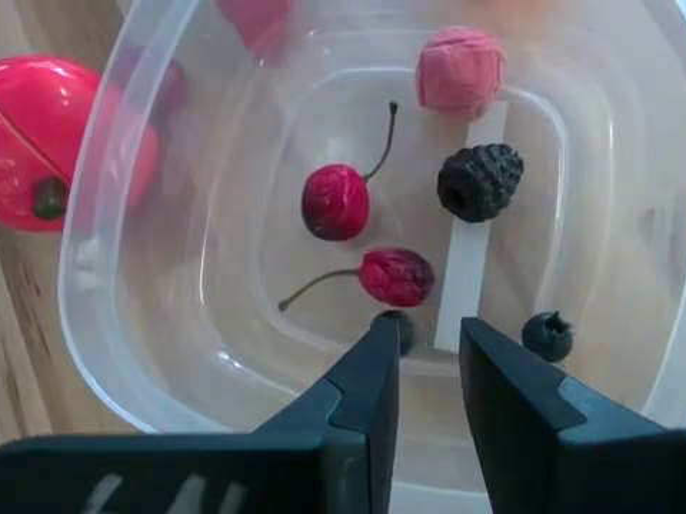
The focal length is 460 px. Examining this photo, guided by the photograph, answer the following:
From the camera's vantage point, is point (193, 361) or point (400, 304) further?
point (193, 361)

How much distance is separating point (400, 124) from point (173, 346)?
0.390 feet

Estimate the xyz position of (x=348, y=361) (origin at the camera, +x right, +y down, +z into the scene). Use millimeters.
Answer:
(1, 18, 81)

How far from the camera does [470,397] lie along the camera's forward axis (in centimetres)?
9.3

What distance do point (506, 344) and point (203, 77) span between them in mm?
146

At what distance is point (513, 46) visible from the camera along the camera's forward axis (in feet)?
0.539

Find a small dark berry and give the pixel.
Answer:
[406,331]

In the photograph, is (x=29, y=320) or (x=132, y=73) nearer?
(x=132, y=73)

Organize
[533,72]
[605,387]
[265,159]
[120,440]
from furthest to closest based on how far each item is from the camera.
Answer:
[265,159] → [533,72] → [605,387] → [120,440]

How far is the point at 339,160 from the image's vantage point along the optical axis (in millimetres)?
176

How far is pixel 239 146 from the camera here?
0.184 meters

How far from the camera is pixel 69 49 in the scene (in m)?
0.215

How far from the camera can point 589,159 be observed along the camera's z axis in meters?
0.154

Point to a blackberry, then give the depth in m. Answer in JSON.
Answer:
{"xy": [479, 182], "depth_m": 0.134}

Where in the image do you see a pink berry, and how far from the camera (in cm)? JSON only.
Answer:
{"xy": [460, 72], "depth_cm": 14.2}

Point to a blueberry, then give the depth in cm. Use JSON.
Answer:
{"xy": [548, 336], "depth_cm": 13.5}

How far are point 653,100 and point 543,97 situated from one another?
0.123 ft

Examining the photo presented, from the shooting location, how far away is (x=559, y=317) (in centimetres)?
13.7

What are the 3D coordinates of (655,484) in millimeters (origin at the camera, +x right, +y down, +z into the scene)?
(28, 20, 38)

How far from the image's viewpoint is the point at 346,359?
8.2 centimetres
